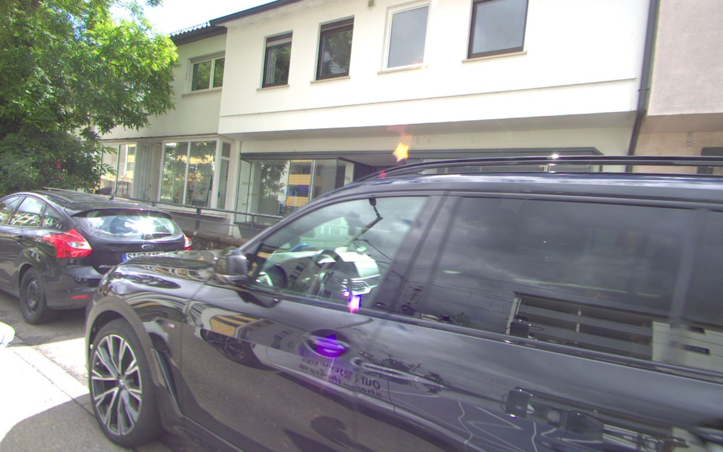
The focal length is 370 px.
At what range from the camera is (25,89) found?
340 inches

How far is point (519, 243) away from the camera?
1.26m

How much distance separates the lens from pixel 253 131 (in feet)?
33.6

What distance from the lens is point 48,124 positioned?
9178 millimetres

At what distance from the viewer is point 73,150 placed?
33.7 feet

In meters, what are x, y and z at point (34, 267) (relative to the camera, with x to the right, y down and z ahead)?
(-3.69, 0.34, 4.17)

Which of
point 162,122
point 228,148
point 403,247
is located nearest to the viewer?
point 403,247

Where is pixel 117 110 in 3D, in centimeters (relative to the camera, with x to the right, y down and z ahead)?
(-730, -360, 1104)

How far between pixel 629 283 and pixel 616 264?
96mm

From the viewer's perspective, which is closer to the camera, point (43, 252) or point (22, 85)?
point (43, 252)

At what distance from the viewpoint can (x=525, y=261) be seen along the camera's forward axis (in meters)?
1.23

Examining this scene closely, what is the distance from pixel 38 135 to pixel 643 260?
12.9 meters

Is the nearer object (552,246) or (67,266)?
(552,246)

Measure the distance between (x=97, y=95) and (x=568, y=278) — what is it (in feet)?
41.9

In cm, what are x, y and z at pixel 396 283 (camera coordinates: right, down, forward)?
(29, 39, 318)

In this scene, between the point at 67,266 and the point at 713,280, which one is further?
the point at 67,266

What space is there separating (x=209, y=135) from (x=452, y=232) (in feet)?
38.7

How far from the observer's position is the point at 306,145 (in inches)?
410

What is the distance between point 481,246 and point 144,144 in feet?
51.7

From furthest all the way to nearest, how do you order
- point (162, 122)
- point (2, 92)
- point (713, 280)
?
point (162, 122) > point (2, 92) > point (713, 280)

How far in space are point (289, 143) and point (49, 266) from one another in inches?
294

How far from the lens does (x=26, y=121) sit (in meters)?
8.70

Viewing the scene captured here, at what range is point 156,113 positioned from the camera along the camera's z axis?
1159 cm
